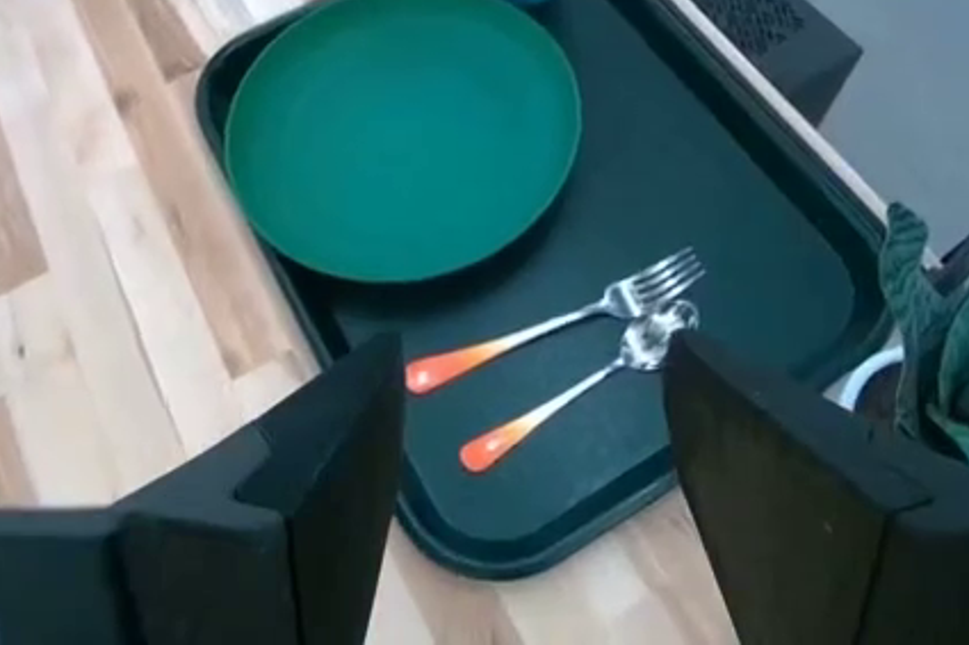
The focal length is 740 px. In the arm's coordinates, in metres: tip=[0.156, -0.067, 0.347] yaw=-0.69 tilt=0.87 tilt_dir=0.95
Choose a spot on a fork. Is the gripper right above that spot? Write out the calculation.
Fork: pixel (653, 288)
Spot straight below the gripper: (528, 569)
Offset right in the image ~ 0.090 m
Offset up in the image ~ 0.173 m
Image right, in the arm's axes = (cos(yaw), sin(yaw)) = (cos(-0.69), sin(-0.69)) = (0.771, -0.637)
Image up, in the arm's axes = (-sin(yaw), cos(yaw)) = (0.637, 0.771)
Move = offset right * image right + offset up * image up = 0.090 * (0.771, -0.637) + 0.173 * (0.637, 0.771) = (0.180, 0.076) m
Target = tip + move = (0.156, -0.067) + (0.180, 0.076) = (0.336, 0.009) m
Distance to move = sqrt(0.180**2 + 0.076**2) = 0.195 m
Lined up (within 0.02 m)? 0.195 >= 0.02, so no
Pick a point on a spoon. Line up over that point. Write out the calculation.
Spoon: pixel (648, 333)
Spot straight below the gripper: (528, 569)
Offset right in the image ~ 0.084 m
Offset up in the image ~ 0.140 m
Image right, in the arm's axes = (cos(yaw), sin(yaw)) = (cos(-0.69), sin(-0.69)) = (0.771, -0.637)
Image up, in the arm's axes = (-sin(yaw), cos(yaw)) = (0.637, 0.771)
Move = offset right * image right + offset up * image up = 0.084 * (0.771, -0.637) + 0.140 * (0.637, 0.771) = (0.154, 0.054) m
Target = tip + move = (0.156, -0.067) + (0.154, 0.054) = (0.310, -0.013) m
Distance to move = sqrt(0.154**2 + 0.054**2) = 0.163 m
Lined up before the move (within 0.02 m)? 0.163 >= 0.02, so no
